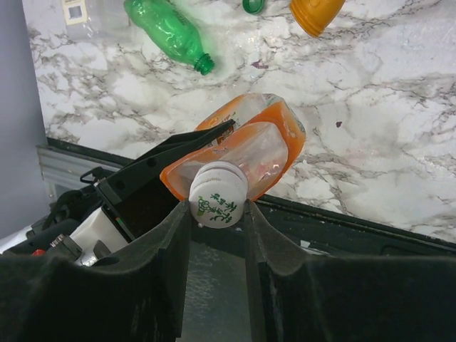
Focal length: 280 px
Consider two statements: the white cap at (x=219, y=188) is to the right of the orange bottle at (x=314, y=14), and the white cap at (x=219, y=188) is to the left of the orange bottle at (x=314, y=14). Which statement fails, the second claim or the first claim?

the first claim

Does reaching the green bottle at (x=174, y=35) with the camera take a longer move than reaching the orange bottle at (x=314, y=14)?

yes

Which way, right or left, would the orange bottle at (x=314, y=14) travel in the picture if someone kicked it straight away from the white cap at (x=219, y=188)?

right

